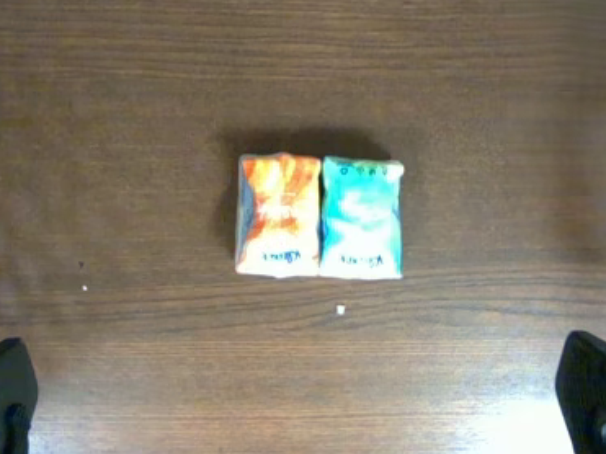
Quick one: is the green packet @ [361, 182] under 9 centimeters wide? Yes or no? Yes.
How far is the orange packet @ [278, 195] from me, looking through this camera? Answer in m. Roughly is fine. About 0.33 meters.
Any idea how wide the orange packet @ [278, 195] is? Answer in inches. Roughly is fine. The orange packet @ [278, 195]: about 2 inches.
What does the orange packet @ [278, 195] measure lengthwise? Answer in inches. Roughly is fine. That's around 3 inches.
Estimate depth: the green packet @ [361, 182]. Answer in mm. That's 325 millimeters.
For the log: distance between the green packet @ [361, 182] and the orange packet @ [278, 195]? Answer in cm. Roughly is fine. ~5 centimeters
